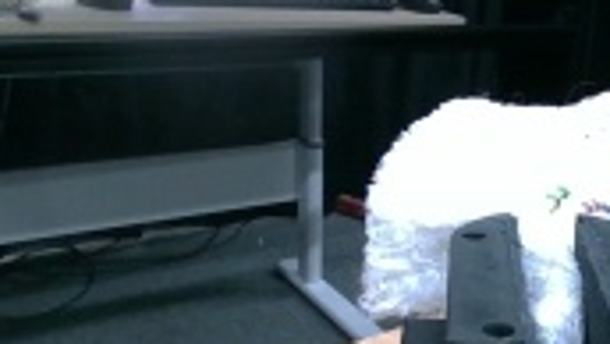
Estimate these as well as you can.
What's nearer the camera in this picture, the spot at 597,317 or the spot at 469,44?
The spot at 597,317

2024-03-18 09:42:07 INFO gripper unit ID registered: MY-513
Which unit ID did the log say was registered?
MY-513

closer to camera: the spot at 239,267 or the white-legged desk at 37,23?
The white-legged desk at 37,23

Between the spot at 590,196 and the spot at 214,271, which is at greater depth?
The spot at 214,271

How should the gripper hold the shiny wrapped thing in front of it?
Gently, with a light squeeze.

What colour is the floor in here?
The floor is dark grey.

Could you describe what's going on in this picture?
A dark gripper is at the lower right, close to a very bright, overexposed object with a shiny, crinkled surface. Behind it is a desk with a metal leg and a panel underneath, standing in front of dark curtain-like material. Some cables lie on the floor below the desk.

